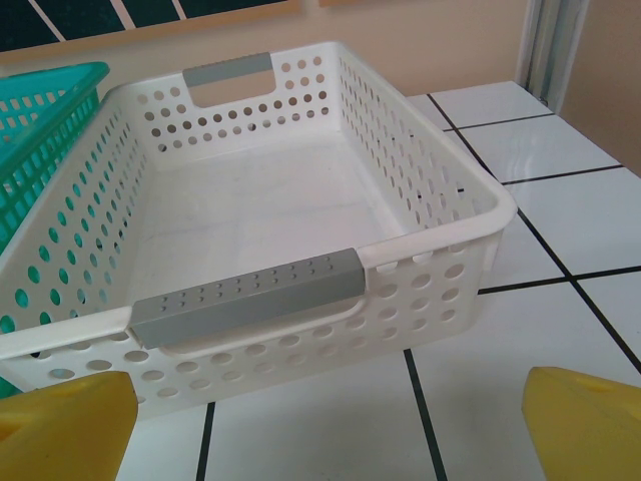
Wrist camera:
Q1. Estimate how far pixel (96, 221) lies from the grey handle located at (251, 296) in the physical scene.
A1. roughly 16.7 cm

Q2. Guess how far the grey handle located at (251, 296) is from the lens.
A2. Approximately 13.3 cm.

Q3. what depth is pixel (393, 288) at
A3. 15.5 cm from the camera.

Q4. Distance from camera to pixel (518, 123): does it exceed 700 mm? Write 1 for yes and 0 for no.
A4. 0

